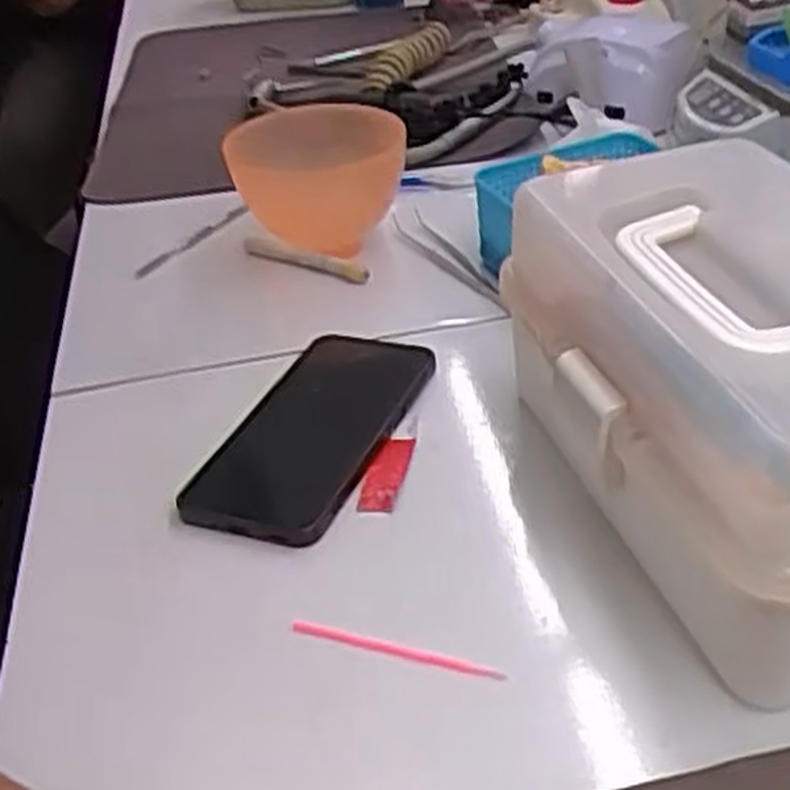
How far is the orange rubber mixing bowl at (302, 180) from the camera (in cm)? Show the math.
Opposite edges: (221, 153), (405, 153)
Actual size: about 12.8 cm
Apparent size = 405 - 221 = 184 px
Focal length: about 1040 px
Distance from the camera = focal length * actual size / apparent size = 1040 * 12.8 / 184 = 72.3 cm
